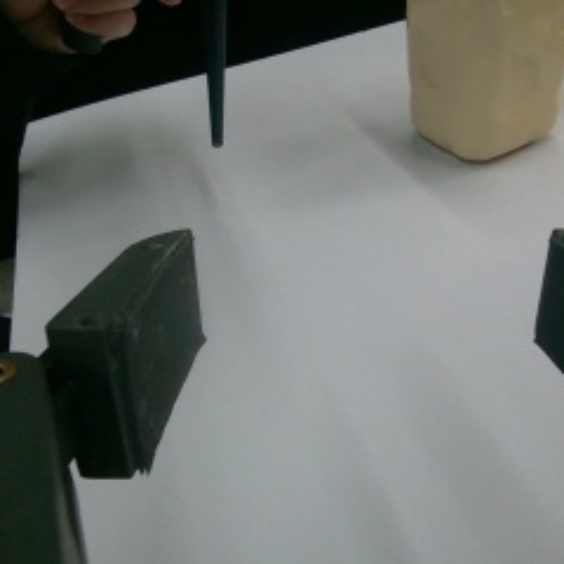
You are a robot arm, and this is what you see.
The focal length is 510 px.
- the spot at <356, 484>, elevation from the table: 0 mm
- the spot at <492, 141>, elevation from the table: 19 mm
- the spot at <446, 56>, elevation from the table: 70 mm
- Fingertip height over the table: 104 mm
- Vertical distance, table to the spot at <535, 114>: 28 mm
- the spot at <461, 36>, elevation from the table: 83 mm
